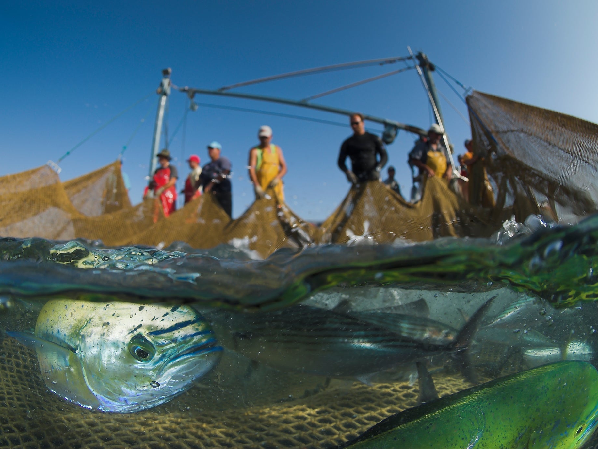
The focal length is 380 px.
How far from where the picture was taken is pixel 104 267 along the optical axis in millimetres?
1179

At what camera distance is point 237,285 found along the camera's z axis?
107 centimetres

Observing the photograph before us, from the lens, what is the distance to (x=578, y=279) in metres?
1.17

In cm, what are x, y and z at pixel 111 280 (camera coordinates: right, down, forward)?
(-54, 16, 106)

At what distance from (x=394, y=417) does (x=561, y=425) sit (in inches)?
17.2

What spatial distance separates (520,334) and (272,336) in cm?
82

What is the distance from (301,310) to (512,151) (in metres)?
4.29

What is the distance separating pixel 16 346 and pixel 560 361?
1.61 m

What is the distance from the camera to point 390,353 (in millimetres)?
1180

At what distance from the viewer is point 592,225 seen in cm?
102

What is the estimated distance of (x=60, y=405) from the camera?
1.06 m

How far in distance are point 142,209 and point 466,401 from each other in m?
5.51

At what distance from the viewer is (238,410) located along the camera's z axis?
111cm

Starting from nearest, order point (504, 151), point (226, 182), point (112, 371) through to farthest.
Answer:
point (112, 371) < point (504, 151) < point (226, 182)

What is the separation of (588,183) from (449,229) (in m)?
0.95

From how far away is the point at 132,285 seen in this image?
3.52 ft

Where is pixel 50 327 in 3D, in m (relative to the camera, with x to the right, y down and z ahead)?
(-0.73, 0.30, 1.09)

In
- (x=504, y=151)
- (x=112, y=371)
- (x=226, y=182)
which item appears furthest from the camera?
(x=226, y=182)

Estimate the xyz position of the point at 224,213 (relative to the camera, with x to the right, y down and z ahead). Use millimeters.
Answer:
(-1116, -165, 5561)

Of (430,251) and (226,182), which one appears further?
(226,182)

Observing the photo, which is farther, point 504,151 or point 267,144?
point 267,144

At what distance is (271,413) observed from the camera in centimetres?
112

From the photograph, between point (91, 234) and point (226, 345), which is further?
point (91, 234)
